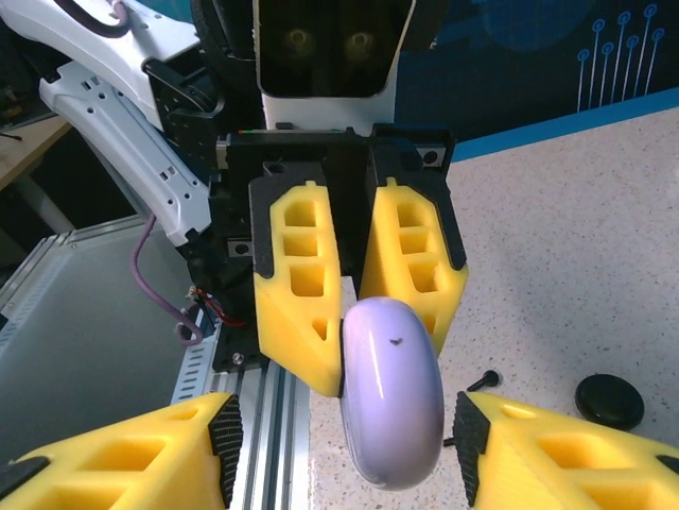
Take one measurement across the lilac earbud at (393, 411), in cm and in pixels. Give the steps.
Physical size: about 4.2 cm
Opposite edges: (393, 300), (393, 489)
Size in pixels = 489 - 300 = 189 px
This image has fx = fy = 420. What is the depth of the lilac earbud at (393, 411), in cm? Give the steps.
Depth = focal length * physical size / size in pixels = 420 * 4.2 / 189 = 9.3 cm
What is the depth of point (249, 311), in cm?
51.5
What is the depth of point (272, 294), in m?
0.113
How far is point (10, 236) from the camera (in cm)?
176.4
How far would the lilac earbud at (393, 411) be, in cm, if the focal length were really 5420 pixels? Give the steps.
Depth = focal length * physical size / size in pixels = 5420 * 4.2 / 189 = 120.4 cm
